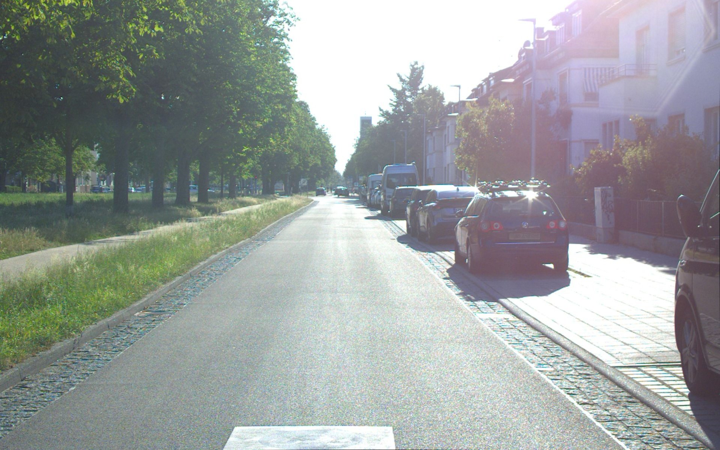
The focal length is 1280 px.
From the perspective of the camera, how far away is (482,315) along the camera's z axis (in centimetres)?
1661

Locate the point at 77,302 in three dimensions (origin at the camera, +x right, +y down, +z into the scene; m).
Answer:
(-3.32, 0.97, 15.23)

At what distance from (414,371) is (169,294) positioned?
27.4 feet

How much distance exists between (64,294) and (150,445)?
8.51m

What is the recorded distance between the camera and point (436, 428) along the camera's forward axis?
331 inches

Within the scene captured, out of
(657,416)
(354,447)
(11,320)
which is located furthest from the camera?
(11,320)

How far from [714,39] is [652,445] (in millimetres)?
28097

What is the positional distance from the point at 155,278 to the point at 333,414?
37.5 feet

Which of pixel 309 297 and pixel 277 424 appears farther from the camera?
pixel 309 297

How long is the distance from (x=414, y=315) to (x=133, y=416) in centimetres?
777

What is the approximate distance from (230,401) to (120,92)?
30352 mm

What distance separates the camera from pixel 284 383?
1037 cm

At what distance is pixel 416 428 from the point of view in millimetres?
8344

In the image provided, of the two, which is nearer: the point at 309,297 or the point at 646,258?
the point at 309,297

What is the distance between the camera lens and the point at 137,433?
8.24 metres

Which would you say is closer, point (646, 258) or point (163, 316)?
point (163, 316)

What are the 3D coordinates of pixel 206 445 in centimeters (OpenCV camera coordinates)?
(-92, 136, 783)

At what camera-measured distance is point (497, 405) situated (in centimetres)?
939

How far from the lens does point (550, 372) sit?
36.6ft

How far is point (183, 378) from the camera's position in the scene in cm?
1074

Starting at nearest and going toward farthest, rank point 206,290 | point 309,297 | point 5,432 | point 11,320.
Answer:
point 5,432, point 11,320, point 309,297, point 206,290

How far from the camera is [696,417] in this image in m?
9.00

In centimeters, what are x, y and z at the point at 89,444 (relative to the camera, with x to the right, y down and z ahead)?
(-166, 137, 792)
